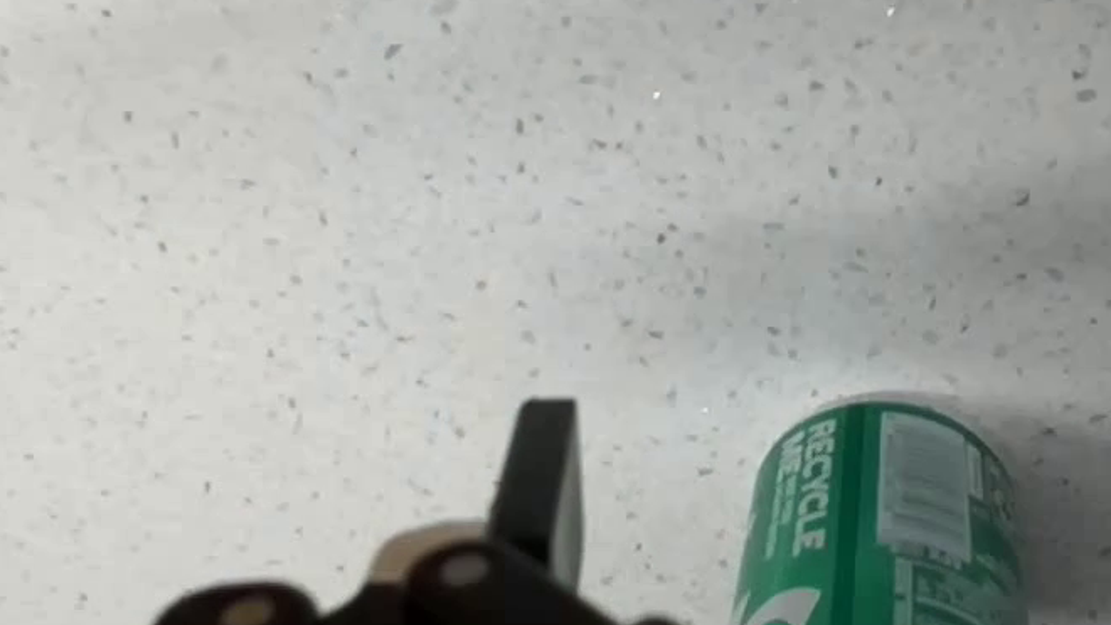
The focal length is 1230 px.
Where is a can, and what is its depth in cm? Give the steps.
Position in the image: (879, 593)
Opposite edges: (739, 575), (1017, 544)
Apparent span = √((1017 - 739)² + (575 - 544)²) = 280 px
Physical span ≈ 5.3 cm
Distance = focal length · physical span / apparent span = 1230 · 5.3 / 280 = 23.3 cm
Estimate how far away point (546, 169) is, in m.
0.25
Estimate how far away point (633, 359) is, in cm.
27.0
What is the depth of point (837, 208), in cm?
24.4
